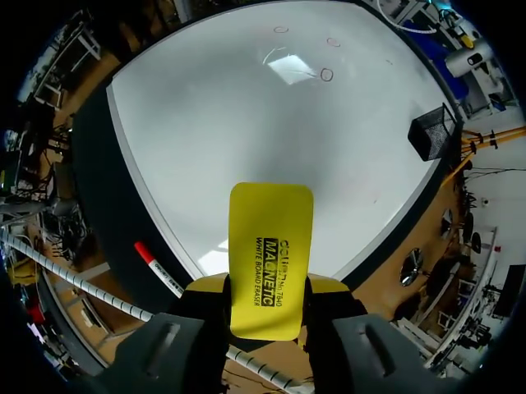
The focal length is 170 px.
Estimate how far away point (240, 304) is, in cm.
8.8
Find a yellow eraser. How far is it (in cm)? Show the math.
Pixel: (269, 259)
Edge pixels: (227, 259), (308, 263)
Apparent span = sqrt((308 - 227)^2 + (263 - 259)^2) = 81 px
True span ≈ 4.6 cm
Distance from the camera = focal length * true span / apparent span = 170 * 4.6 / 81 = 9.7 cm
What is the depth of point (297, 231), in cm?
9.6
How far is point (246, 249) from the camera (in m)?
0.093
